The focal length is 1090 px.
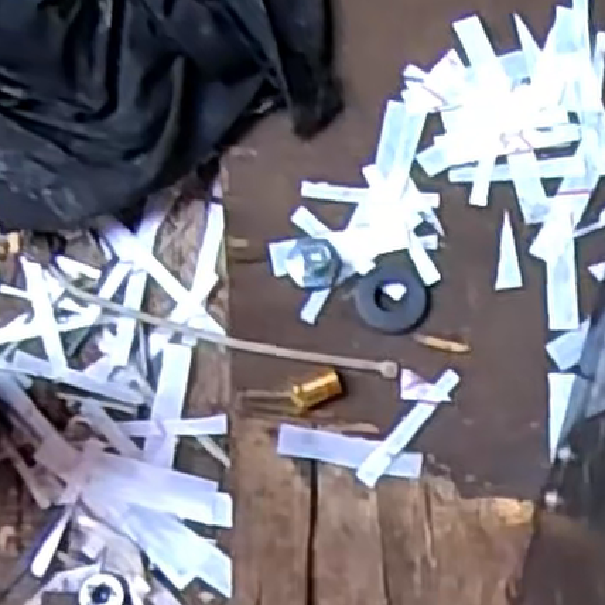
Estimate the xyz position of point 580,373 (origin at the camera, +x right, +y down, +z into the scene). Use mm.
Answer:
(114, 29, 449)

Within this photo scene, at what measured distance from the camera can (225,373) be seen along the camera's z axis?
453mm

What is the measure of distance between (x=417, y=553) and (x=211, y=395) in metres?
0.104

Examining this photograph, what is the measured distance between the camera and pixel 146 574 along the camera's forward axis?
43.3cm

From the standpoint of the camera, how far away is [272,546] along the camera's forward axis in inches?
16.64

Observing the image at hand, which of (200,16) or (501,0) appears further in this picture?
(501,0)

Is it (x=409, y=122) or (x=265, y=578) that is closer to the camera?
(x=265, y=578)

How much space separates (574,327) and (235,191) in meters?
0.152

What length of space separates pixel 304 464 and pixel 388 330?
6.5 centimetres

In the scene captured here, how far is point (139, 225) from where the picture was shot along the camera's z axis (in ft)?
1.523

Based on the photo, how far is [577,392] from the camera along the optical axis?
0.447 m

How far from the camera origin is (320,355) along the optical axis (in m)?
0.444

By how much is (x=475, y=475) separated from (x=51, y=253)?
197 mm

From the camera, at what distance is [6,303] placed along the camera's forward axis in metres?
0.460

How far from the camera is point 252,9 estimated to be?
1.441 feet

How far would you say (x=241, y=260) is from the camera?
452mm

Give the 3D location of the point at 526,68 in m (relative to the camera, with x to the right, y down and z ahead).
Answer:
(0.098, -0.102, 0.476)

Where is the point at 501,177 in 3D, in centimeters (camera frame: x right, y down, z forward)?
(8.5, -5.3, 46.7)

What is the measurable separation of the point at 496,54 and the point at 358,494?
0.653 feet

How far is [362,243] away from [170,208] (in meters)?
0.084
